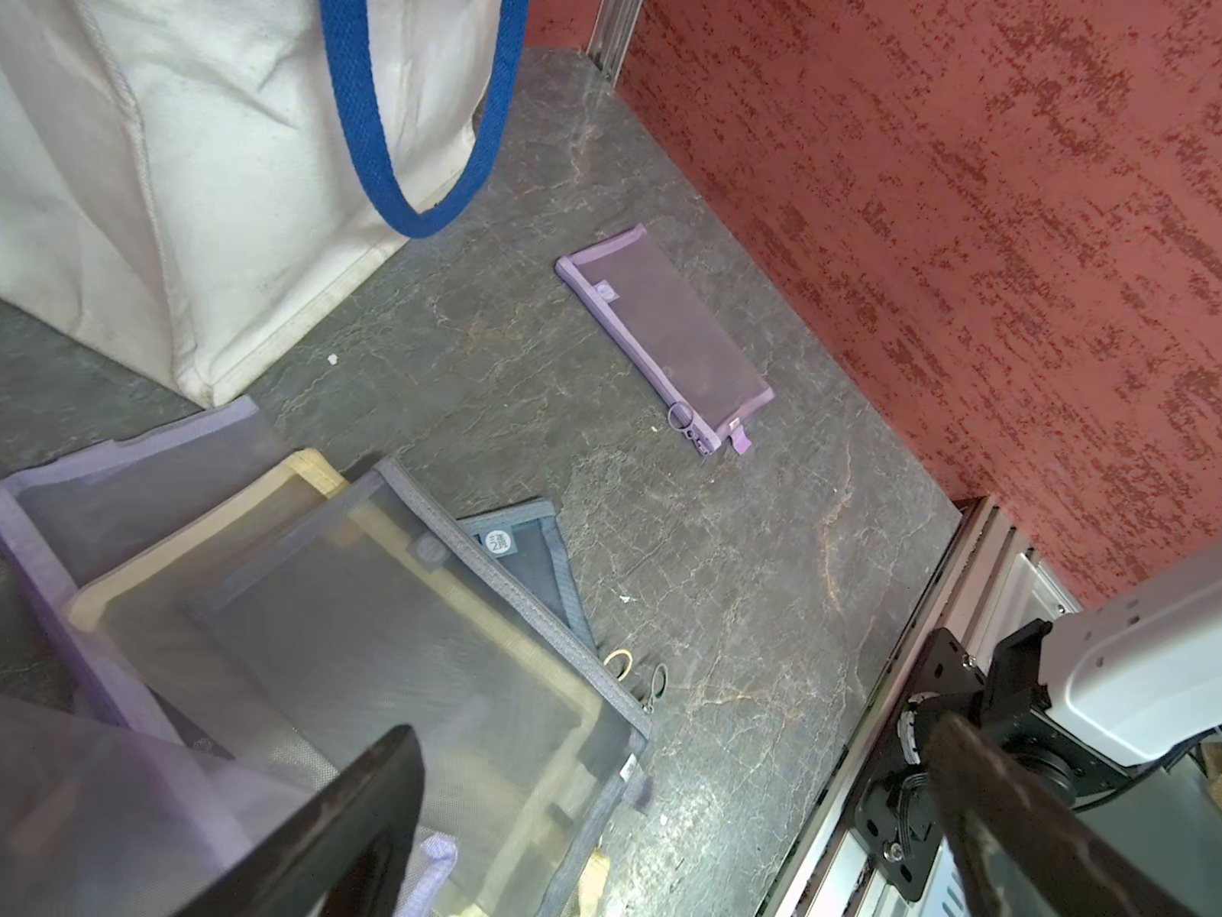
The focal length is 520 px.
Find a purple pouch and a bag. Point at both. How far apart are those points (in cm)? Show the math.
Purple pouch: pixel (645, 303), depth ≈ 49.0 cm
Bag: pixel (161, 212), depth ≈ 20.8 cm
Gap in the image plane ≈ 18.4 cm
Depth gap = 49.0 - 20.8 = 28.2 cm
Total distance = √(gap in the image plane² + depth gap²) = √(18.4² + 28.2²) = 33.7 cm
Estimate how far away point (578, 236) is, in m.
0.501
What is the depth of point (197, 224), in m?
0.223
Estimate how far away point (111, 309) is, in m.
0.278
